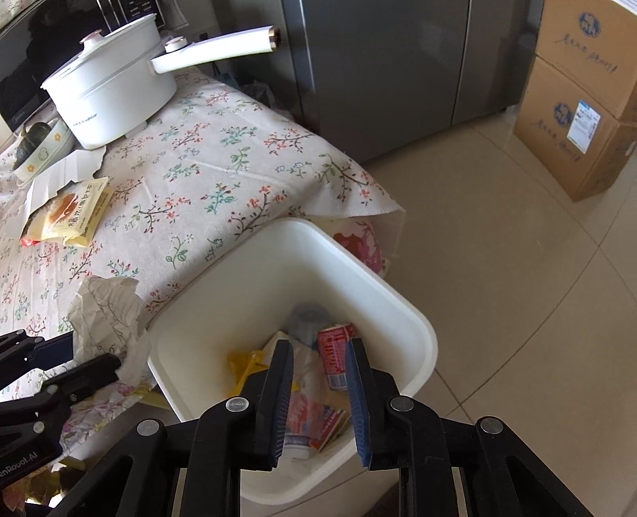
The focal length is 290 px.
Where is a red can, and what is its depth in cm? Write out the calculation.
Location: (337, 350)
Edge pixels: (328, 384), (337, 324)
Span in pixels = √((337 - 328)² + (384 - 324)²) = 61 px
True span ≈ 8.3 cm
Depth = focal length · true span / span in pixels = 290 · 8.3 / 61 = 39.5 cm
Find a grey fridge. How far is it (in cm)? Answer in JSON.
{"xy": [398, 72], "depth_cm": 48.2}
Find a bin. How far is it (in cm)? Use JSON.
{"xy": [259, 275], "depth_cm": 34.2}
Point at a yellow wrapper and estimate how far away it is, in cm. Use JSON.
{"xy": [243, 364], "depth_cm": 40.4}
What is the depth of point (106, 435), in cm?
43.2
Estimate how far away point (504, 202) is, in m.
0.624
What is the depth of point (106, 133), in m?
0.350
